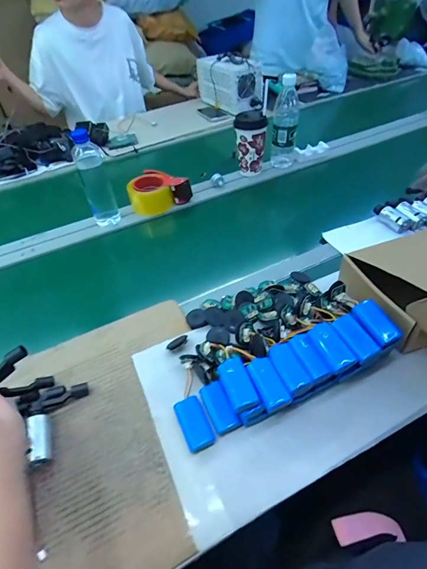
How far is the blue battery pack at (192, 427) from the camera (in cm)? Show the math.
Edge pixels: (184, 398), (204, 448)
Actual size ≈ 7.4 cm
Size in the image = sqrt((204 - 184)^2 + (448 - 398)^2) = 54 px
Focal length ≈ 330 px
Distance = focal length * actual size / size in the image = 330 * 7.4 / 54 = 45.2 cm
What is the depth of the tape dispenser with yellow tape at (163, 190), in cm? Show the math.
Edge pixels: (127, 192), (192, 192)
Actual size ≈ 16.8 cm
Size in the image = 192 - 127 = 65 px
Distance = focal length * actual size / size in the image = 330 * 16.8 / 65 = 85.3 cm
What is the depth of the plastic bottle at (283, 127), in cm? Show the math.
Edge pixels: (288, 73), (283, 168)
Actual size ≈ 25.0 cm
Size in the image = sqrt((288 - 283)^2 + (168 - 73)^2) = 95 px
Distance = focal length * actual size / size in the image = 330 * 25.0 / 95 = 86.8 cm
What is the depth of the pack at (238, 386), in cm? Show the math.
Edge pixels: (226, 359), (249, 410)
Actual size ≈ 7.4 cm
Size in the image = sqrt((249 - 226)^2 + (410 - 359)^2) = 56 px
Distance = focal length * actual size / size in the image = 330 * 7.4 / 56 = 43.6 cm
